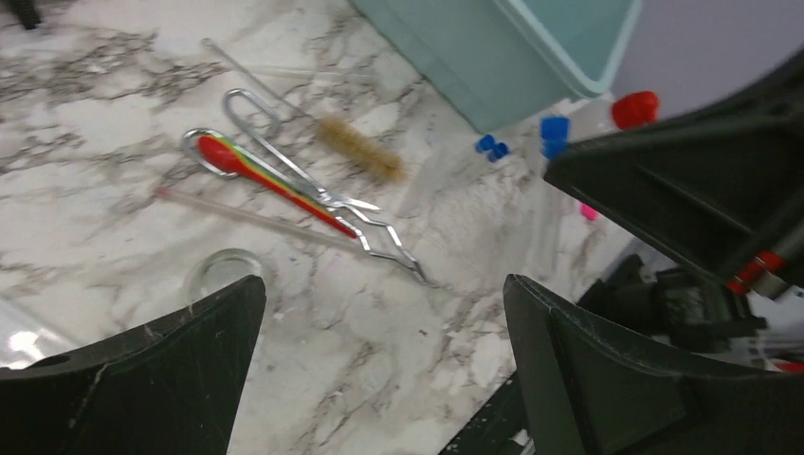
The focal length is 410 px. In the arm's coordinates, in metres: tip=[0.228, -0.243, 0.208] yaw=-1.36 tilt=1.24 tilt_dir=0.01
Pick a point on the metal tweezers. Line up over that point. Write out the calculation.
Metal tweezers: pixel (305, 185)
Spot straight below the gripper: (266, 327)
Gap right in the image ≈ 0.020 m
Gap up in the image ≈ 0.118 m
Image right, in the arm's axes = (cos(yaw), sin(yaw)) = (cos(-1.36), sin(-1.36)) = (0.209, -0.978)
Image up, in the arm's axes = (-sin(yaw), cos(yaw)) = (0.978, 0.209)
Move = gap right * image right + gap up * image up = 0.020 * (0.209, -0.978) + 0.118 * (0.978, 0.209) = (0.120, 0.005) m
Goal = tip + move = (0.228, -0.243) + (0.120, 0.005) = (0.348, -0.238) m
Distance to move = sqrt(0.120^2 + 0.005^2) = 0.120 m
Lined up already (within 0.02 m)? 0.120 >= 0.02, so no
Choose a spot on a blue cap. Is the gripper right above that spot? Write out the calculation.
Blue cap: pixel (554, 128)
Spot straight below the gripper: (266, 327)
Gap right in the image ≈ 0.068 m
Gap up in the image ≈ 0.071 m
Image right, in the arm's axes = (cos(yaw), sin(yaw)) = (cos(-1.36), sin(-1.36)) = (0.209, -0.978)
Image up, in the arm's axes = (-sin(yaw), cos(yaw)) = (0.978, 0.209)
Move = gap right * image right + gap up * image up = 0.068 * (0.209, -0.978) + 0.071 * (0.978, 0.209) = (0.084, -0.052) m
Goal = tip + move = (0.228, -0.243) + (0.084, -0.052) = (0.312, -0.295) m
Distance to move = sqrt(0.084^2 + (-0.052)^2) = 0.099 m
Lined up (within 0.02 m)? 0.099 >= 0.02, so no
